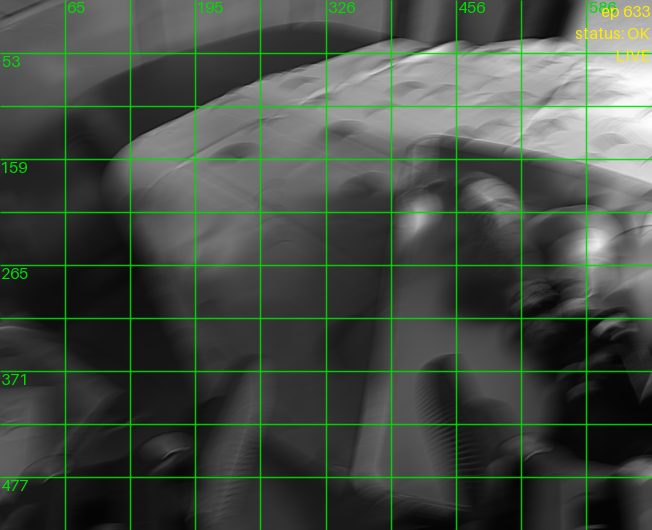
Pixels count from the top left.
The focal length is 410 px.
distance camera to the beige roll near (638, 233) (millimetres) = 256
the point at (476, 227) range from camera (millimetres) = 254
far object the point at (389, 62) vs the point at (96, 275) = point at (96, 275)
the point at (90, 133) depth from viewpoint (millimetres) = 499
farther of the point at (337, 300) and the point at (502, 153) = point at (502, 153)
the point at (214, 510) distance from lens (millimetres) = 69
